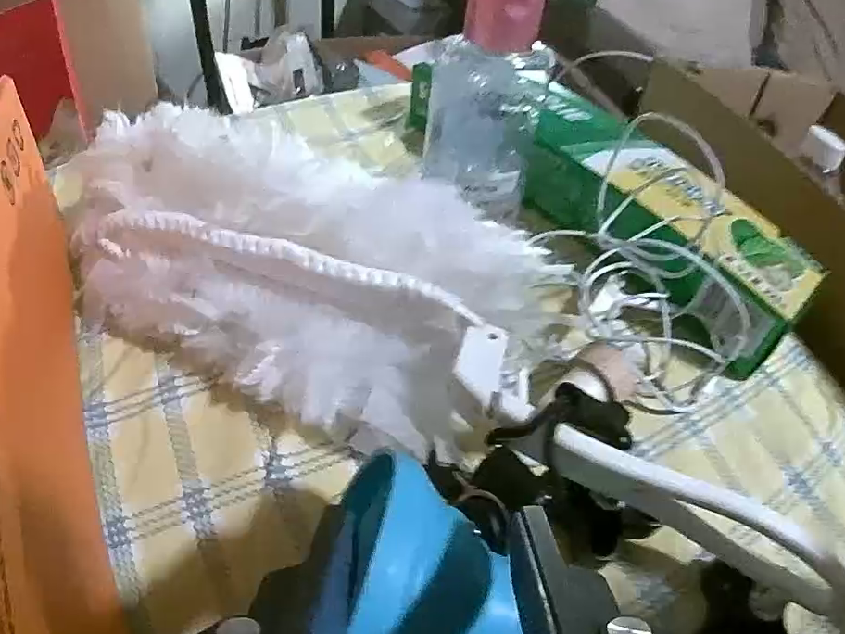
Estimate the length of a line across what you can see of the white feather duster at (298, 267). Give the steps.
Actual span ≈ 8.6 cm
Edges: (254, 397), (335, 158)
Span in pixels = √((335 − 254)² + (397 − 158)²) = 252 px
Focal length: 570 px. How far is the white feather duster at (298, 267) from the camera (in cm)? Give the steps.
Distance from the camera = focal length × actual span / span in pixels = 570 × 8.6 / 252 = 19.5 cm
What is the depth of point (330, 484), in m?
0.18
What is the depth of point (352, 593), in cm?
10.8
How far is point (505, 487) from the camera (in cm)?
15.8
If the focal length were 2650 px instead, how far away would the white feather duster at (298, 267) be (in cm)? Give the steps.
Distance from the camera = focal length × actual span / span in pixels = 2650 × 8.6 / 252 = 90.4 cm
